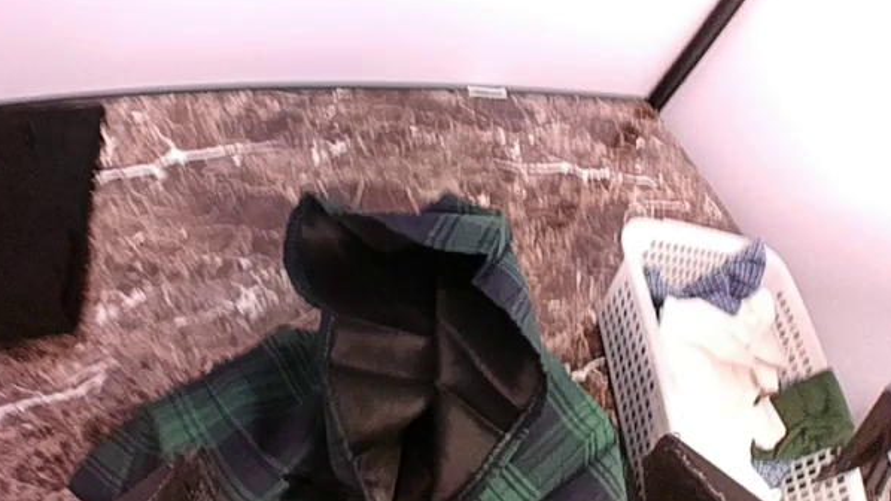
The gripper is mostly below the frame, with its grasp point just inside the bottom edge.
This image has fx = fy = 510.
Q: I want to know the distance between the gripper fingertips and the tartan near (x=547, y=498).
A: 21.9 cm
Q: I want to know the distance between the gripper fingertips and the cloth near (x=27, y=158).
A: 44.1 cm
